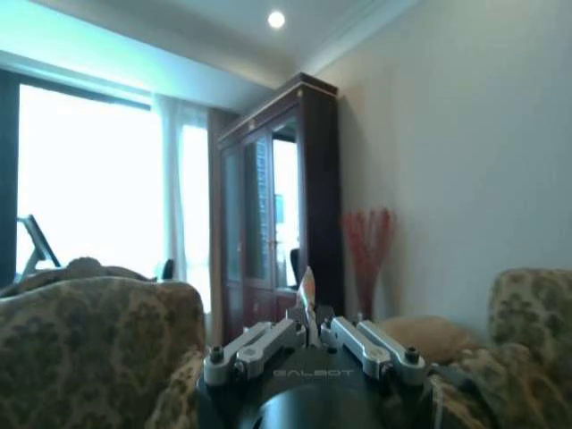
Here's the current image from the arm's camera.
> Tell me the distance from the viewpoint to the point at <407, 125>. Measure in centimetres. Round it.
It's about 205 centimetres away.
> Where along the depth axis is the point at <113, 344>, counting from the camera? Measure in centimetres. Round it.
Roughly 119 centimetres.
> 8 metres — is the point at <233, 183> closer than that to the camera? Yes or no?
Yes.
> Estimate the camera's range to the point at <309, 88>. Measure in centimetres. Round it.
About 234 centimetres.
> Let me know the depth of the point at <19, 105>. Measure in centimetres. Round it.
Somewhere near 263 centimetres.
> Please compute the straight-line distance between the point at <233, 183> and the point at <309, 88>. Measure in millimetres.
About 1301 millimetres.
